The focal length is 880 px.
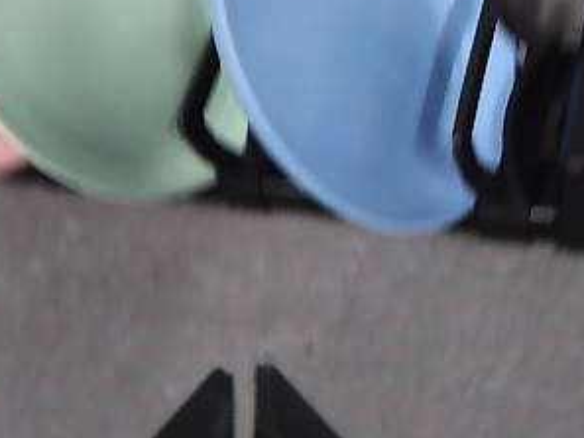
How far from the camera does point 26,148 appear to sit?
1.302 feet

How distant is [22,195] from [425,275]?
0.26 m

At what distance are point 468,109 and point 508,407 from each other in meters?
0.13

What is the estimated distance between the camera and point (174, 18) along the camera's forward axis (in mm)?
496

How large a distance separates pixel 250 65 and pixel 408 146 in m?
0.11

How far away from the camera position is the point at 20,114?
0.41 meters

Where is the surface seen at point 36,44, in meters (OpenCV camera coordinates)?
(-0.128, -0.088, 0.436)

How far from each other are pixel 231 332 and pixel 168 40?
6.61 inches

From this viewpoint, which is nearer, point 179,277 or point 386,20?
point 386,20

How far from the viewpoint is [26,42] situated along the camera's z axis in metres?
0.43

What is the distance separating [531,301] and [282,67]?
0.16m

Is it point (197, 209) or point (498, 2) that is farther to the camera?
point (197, 209)

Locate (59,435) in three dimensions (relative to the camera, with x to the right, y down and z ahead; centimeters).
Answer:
(-11.8, 11.0, 45.1)

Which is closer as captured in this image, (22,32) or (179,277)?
(22,32)

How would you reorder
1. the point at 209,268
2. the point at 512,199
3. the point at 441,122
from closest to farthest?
the point at 512,199 < the point at 441,122 < the point at 209,268

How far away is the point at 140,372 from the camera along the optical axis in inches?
17.91

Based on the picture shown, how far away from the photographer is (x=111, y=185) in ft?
1.40

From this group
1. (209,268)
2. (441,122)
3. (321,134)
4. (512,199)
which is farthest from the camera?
(209,268)

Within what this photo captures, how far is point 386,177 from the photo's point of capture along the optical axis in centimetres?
41.0

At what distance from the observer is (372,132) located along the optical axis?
41.6 centimetres

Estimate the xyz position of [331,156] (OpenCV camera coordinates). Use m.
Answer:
(0.017, -0.027, 0.384)

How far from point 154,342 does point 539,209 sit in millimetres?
203

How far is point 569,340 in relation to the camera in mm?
403
